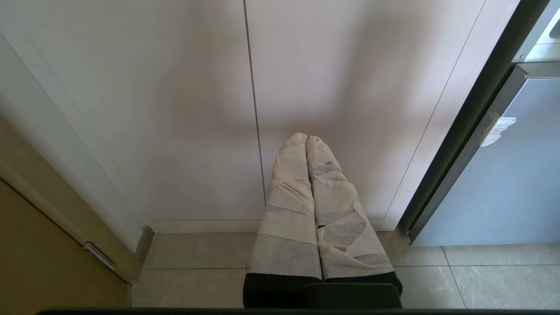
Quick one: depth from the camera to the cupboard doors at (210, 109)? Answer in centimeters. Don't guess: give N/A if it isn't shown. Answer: 71.3 cm
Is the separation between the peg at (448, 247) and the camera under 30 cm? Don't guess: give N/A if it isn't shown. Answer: N/A
